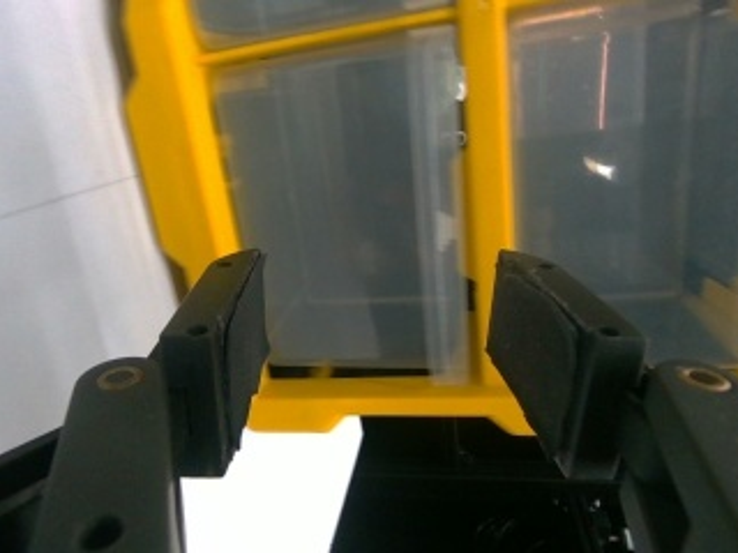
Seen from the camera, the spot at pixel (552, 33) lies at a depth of 0.14m.
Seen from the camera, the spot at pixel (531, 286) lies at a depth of 0.09m.
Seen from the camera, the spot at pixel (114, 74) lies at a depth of 0.16m.
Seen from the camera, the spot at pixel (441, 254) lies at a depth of 0.15m.
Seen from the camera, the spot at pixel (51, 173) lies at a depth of 0.13m.
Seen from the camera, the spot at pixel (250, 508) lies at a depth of 0.23m.
